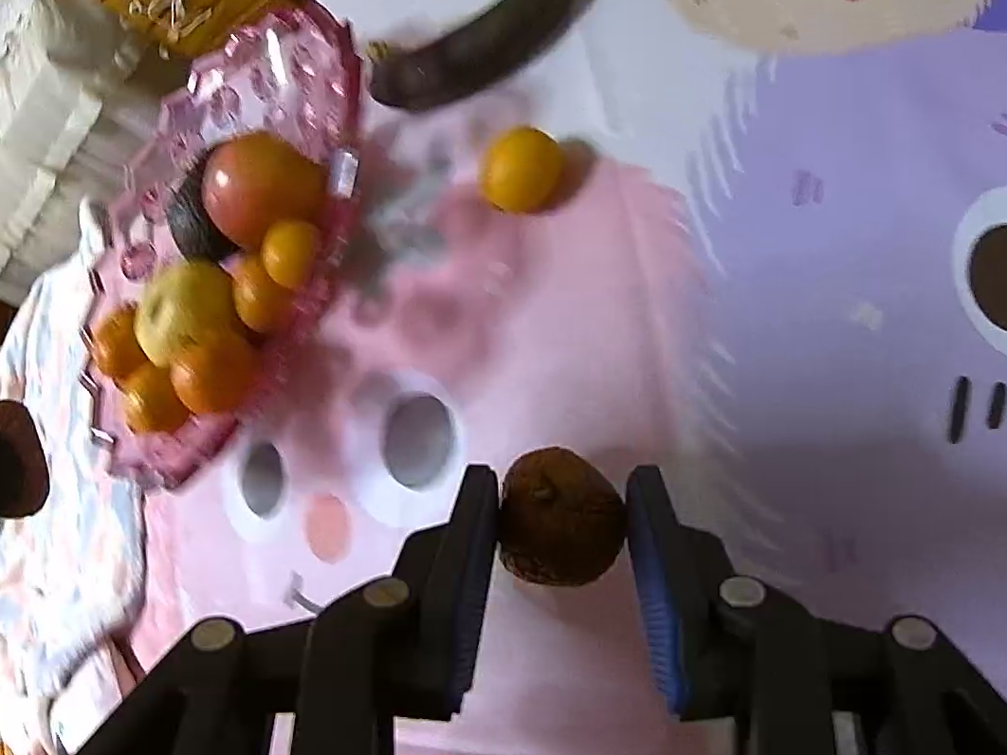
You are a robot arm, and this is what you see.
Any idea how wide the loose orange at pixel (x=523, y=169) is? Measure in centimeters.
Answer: 3.4
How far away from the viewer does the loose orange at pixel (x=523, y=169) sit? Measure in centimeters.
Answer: 22.5
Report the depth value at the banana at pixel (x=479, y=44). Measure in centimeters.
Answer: 25.6
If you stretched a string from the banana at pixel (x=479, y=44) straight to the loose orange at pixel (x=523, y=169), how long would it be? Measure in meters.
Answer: 0.085
